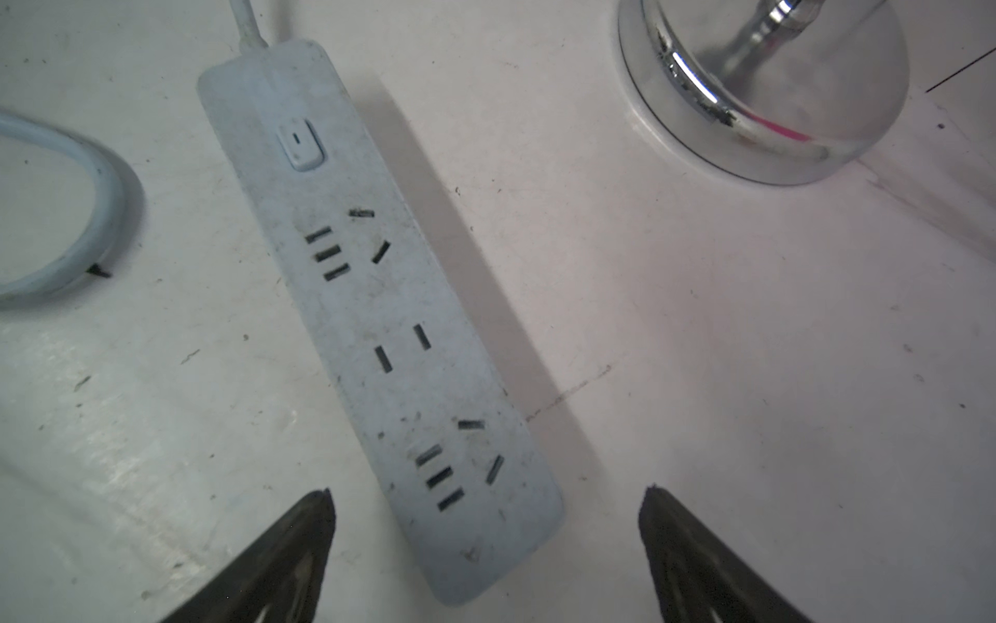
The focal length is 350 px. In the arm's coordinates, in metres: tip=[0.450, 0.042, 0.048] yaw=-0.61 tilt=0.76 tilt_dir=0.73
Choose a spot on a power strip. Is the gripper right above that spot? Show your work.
Power strip: pixel (461, 470)
Spot straight below the gripper: (486, 508)
Gap right in the image ~ -0.008 m
Gap up in the image ~ 0.009 m
Image right, in the arm's axes = (cos(yaw), sin(yaw)) = (cos(-0.61), sin(-0.61)) = (0.820, -0.573)
Image up, in the arm's axes = (-sin(yaw), cos(yaw)) = (0.573, 0.820)
Move = gap right * image right + gap up * image up = -0.008 * (0.820, -0.573) + 0.009 * (0.573, 0.820) = (-0.001, 0.012) m
Target = tip + move = (0.450, 0.042) + (-0.001, 0.012) = (0.449, 0.054) m
Distance to move = sqrt((-0.001)**2 + 0.012**2) = 0.012 m
Lined up (within 0.02 m)? 0.012 < 0.02, so yes
